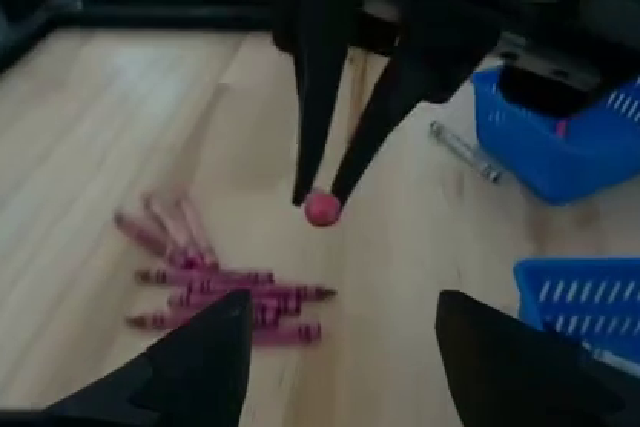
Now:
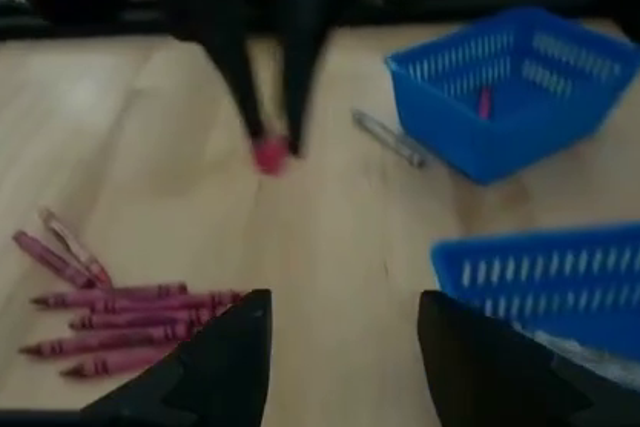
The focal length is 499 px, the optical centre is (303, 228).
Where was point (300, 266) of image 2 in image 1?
[378, 267]
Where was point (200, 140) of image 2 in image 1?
[284, 139]
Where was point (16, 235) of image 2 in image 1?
[115, 217]
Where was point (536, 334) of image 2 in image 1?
[603, 353]
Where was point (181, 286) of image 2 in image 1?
[269, 276]
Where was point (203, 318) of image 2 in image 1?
[290, 308]
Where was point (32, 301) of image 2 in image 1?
[136, 276]
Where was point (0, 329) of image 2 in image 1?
[107, 298]
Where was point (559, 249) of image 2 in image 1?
[634, 276]
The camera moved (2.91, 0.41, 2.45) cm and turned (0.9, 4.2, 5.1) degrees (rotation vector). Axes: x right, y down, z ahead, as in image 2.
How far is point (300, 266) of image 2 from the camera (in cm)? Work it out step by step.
Same point in image 1: (378, 267)
Lens distortion: small
Corrected for the turn = (378, 267) rotated by (-0.9, -4.2, -5.1) degrees = (345, 269)
Disparity in x = 345 - 300 = 45 px
Pixels from centre = 345 - 303 = 42 px
Depth = (focal length · move right - pixels from centre · move ahead) / disparity = (499 · 2.91 - 42 · 2.45) / 45 = (1452.09 - 102.9) / 45 = 1349.19 / 45 = 30.0 cm
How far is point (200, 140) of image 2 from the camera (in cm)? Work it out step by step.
Same point in image 1: (284, 139)
Lens distortion: small
Corrected for the turn = (284, 139) rotated by (-0.9, -4.2, -5.1) degrees = (240, 150)
Disparity in x = 240 - 200 = 40 px
Pixels from centre = 240 - 303 = -63 px
Depth = (focal length · move right - pixels from centre · move ahead) / disparity = (499 · 2.91 - (-63) · 2.45) / 40 = (1452.09 - (-154.35)) / 40 = 1606.44 / 40 = 40.2 cm
